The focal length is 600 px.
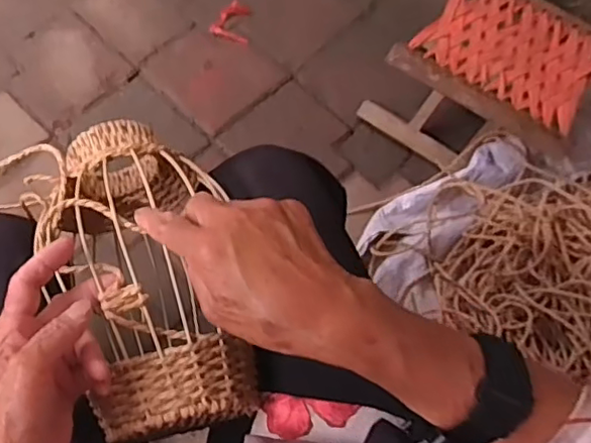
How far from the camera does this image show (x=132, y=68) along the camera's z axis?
1112mm

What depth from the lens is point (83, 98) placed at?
106.2cm

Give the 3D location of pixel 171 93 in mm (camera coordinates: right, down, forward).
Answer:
(-235, -234, 1101)

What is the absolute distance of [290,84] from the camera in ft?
3.840

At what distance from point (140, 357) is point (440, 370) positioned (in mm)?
186

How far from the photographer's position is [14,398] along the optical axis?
12.24 inches

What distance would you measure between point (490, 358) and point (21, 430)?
269mm

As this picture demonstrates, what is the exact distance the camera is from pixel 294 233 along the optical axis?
36.3 centimetres

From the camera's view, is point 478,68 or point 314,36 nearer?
point 478,68

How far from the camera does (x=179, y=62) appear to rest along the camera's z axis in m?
1.136

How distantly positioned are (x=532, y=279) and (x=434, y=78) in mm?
329

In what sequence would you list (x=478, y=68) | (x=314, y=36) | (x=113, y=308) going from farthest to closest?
(x=314, y=36) → (x=478, y=68) → (x=113, y=308)

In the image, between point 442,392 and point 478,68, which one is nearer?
point 442,392

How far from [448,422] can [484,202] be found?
0.728 m

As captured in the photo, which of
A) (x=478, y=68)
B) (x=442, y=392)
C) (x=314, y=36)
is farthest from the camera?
(x=314, y=36)

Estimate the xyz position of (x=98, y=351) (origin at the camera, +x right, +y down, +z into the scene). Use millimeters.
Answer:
(-131, 86, 372)

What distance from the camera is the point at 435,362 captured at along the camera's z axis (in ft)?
1.139

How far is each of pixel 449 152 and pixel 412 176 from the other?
0.224ft

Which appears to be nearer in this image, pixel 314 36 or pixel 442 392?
pixel 442 392

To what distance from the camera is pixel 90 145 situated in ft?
1.595

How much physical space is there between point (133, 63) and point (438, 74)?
0.524 metres

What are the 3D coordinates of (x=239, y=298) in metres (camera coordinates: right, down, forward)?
(-0.034, 0.044, 0.339)

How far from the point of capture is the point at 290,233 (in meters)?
0.362
